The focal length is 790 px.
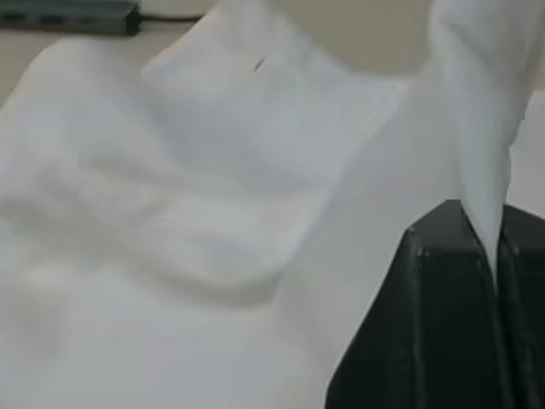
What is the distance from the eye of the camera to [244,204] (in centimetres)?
30.5

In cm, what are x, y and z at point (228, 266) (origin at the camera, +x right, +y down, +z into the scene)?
(-1.4, 2.1, 27.1)

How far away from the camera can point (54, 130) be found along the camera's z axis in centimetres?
32.2

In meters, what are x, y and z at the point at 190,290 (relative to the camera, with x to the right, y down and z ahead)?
(-0.026, 0.028, 0.262)

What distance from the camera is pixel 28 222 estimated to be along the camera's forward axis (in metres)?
0.295

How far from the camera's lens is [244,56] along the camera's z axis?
41.2 centimetres

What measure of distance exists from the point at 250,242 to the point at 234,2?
0.682 feet

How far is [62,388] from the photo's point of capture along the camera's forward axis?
0.225 meters

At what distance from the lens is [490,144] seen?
8.7 cm

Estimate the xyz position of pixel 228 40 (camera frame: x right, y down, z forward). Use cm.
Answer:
(-2.2, -8.7, 42.0)

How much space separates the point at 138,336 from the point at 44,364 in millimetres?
27

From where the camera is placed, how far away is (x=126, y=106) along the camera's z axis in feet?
1.121

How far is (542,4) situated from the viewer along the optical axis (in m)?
0.097

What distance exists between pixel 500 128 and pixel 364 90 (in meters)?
0.308

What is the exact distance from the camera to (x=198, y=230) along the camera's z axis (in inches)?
11.47

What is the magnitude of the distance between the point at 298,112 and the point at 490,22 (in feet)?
0.924
